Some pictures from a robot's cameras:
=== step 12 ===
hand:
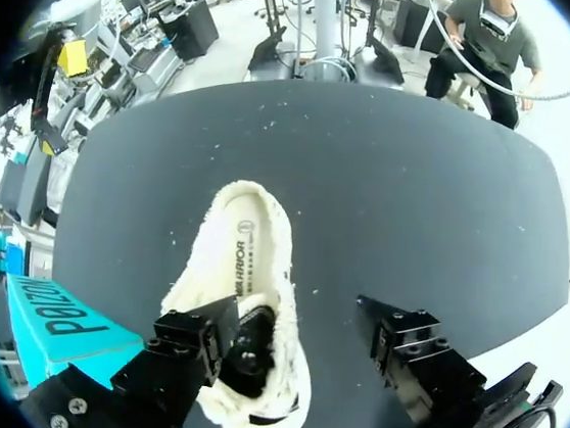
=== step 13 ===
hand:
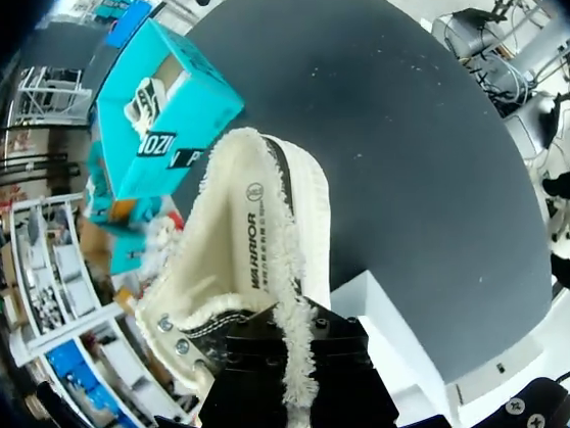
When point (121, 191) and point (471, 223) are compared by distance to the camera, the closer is point (471, 223).
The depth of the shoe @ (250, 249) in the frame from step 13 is 5 inches.
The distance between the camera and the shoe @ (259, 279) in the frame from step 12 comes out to 7 inches.
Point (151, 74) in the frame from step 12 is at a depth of 48 inches.
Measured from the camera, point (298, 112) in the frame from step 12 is 10 inches away.
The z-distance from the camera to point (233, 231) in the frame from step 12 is 8 inches.
